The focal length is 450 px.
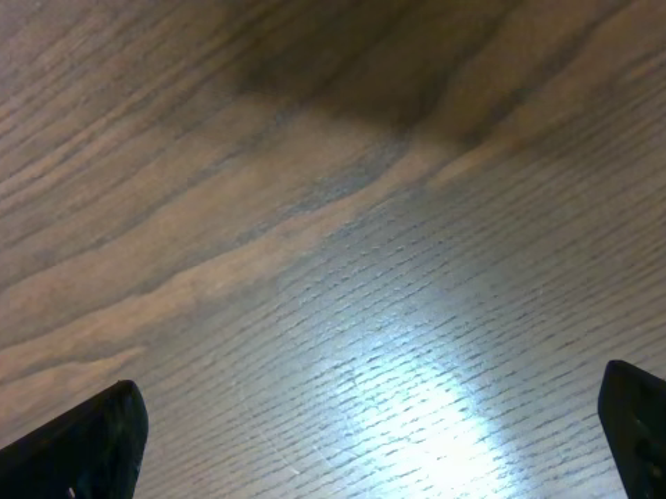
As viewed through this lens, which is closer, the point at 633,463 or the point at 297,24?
the point at 633,463

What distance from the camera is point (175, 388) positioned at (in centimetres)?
20.0

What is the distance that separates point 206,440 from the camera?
20.3 centimetres

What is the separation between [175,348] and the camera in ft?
0.643

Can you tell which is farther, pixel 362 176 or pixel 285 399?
pixel 285 399

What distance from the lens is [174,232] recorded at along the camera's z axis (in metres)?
0.185

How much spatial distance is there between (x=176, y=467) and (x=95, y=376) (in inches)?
2.17

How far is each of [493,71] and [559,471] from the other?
0.164 m

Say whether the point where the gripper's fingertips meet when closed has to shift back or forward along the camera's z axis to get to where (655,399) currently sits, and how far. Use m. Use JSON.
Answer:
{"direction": "back", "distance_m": 0.022}

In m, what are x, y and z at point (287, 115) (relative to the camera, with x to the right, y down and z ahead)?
(-0.017, -0.050, 0.169)

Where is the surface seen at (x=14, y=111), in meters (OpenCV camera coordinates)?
(-0.126, -0.055, 0.184)

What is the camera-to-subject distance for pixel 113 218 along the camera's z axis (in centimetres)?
18.8

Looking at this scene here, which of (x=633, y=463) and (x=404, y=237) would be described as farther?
(x=404, y=237)

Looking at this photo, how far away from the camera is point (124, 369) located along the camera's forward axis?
0.661 ft

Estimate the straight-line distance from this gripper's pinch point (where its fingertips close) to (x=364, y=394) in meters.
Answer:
0.097

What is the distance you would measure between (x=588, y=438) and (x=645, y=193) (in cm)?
10.1

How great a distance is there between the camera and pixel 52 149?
18.5 cm

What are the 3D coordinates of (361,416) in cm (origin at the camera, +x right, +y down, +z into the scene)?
(1.2, 7.1, 19.0)

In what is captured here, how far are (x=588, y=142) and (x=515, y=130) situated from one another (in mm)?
27

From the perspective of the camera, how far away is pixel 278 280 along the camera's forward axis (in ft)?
0.601

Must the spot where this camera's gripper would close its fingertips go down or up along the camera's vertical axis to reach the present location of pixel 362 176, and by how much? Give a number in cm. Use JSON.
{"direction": "up", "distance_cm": 6.2}

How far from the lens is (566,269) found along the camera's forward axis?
165 millimetres

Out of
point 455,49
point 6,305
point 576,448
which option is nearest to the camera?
point 455,49

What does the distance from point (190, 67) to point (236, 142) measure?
0.032 meters

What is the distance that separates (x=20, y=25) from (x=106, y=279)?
0.335 feet

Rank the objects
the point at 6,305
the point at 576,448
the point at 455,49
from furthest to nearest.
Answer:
the point at 6,305, the point at 576,448, the point at 455,49

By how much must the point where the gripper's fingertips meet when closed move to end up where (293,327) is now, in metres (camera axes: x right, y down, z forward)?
(-0.022, -0.002, 0.091)
